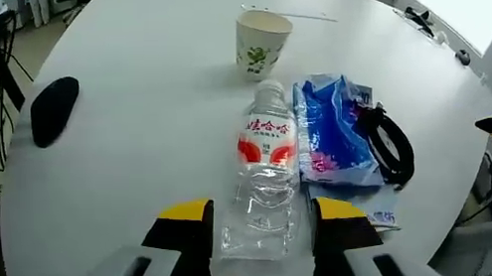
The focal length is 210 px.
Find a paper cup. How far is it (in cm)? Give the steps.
Location: (262, 44)
Opposite edges: (236, 34), (279, 55)
Apparent size = √((279 - 236)² + (55 - 34)²) = 48 px
Actual size ≈ 6.0 cm
Depth = focal length · actual size / apparent size = 210 · 6.0 / 48 = 26.2 cm
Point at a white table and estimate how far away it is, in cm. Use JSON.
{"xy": [157, 61], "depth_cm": 27.6}
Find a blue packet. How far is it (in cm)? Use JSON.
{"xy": [331, 132], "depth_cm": 21.0}
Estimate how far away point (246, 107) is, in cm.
25.0
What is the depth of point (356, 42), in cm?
48.3
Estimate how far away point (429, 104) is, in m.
0.376
